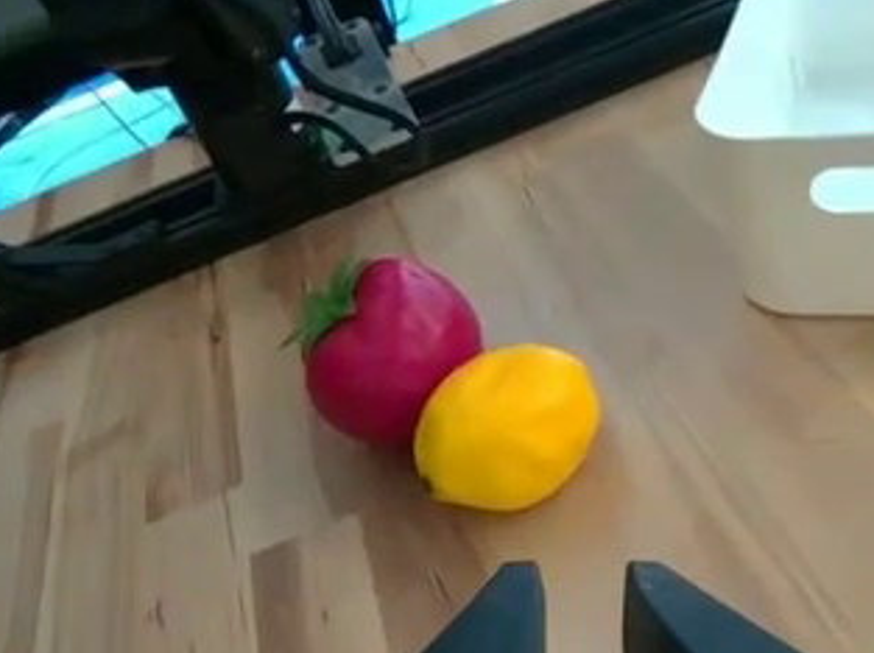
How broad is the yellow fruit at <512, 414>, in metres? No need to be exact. Around 0.06 m
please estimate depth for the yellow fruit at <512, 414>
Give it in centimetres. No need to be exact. Around 29 cm
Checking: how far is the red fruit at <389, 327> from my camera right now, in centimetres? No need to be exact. Around 31 cm
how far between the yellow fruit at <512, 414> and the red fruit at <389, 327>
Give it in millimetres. Around 56 mm
